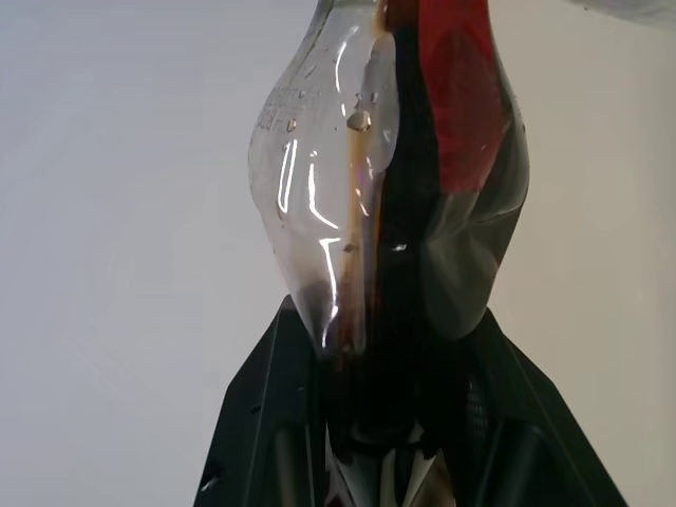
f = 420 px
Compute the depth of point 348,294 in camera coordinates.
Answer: 0.061 meters
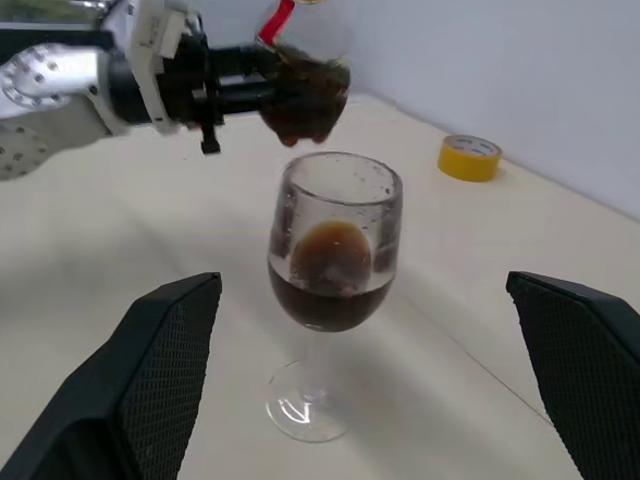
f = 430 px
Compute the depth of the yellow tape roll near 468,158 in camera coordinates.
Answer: 0.593 meters
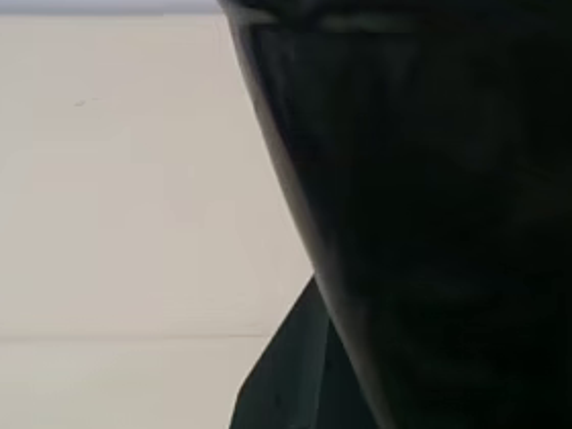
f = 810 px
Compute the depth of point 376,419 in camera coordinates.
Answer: 0.066 meters
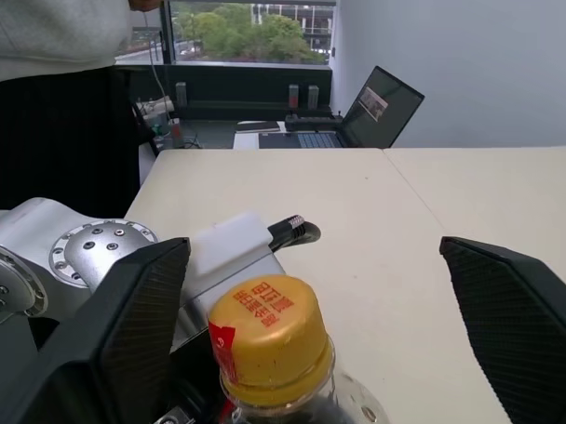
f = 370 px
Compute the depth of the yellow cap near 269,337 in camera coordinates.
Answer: 0.081 meters
